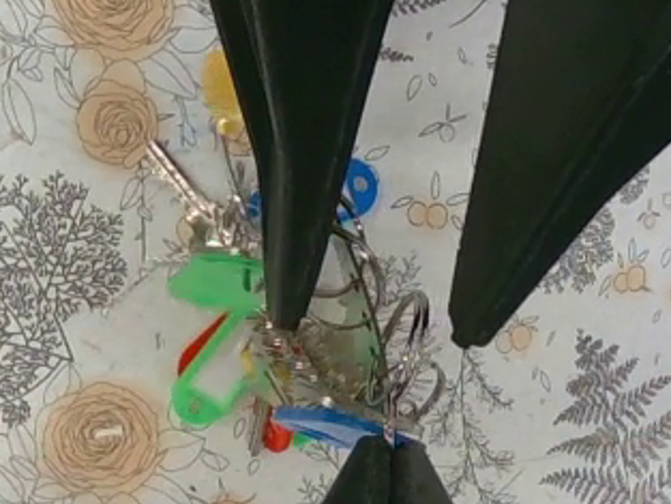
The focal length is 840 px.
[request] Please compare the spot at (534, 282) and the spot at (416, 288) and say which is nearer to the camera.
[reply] the spot at (534, 282)
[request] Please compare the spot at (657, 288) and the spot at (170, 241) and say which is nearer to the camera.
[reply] the spot at (170, 241)
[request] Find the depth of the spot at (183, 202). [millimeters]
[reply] 295 mm
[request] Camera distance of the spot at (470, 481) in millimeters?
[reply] 327 mm
